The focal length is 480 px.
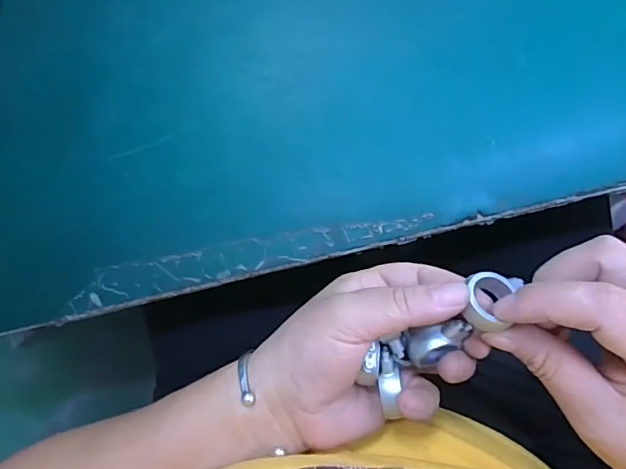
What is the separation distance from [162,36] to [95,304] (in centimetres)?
17.0

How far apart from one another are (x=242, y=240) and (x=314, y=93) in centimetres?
10.0

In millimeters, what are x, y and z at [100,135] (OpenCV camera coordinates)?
(-131, -61, 287)

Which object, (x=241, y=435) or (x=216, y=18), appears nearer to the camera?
(x=241, y=435)

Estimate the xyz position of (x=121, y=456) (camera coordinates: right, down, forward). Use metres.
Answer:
(-0.097, 0.112, 0.241)

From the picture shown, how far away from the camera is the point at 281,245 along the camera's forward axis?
0.912ft

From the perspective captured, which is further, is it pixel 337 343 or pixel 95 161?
pixel 95 161

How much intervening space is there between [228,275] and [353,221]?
0.079 meters

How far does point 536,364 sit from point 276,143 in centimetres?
18.0

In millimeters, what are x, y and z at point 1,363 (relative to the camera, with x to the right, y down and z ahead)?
(-728, 301, 1094)

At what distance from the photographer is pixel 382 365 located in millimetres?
237

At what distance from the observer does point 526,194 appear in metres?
0.271

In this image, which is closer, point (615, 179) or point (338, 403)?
point (338, 403)

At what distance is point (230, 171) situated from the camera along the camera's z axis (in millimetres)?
289

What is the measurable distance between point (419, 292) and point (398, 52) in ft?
0.516

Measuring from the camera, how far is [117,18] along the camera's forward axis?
29.5cm

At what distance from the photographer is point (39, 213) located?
11.87 inches

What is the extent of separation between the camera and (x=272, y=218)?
0.283 m

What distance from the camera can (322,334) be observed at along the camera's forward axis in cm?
21.9

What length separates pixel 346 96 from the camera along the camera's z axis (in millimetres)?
290

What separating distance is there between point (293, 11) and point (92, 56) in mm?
128
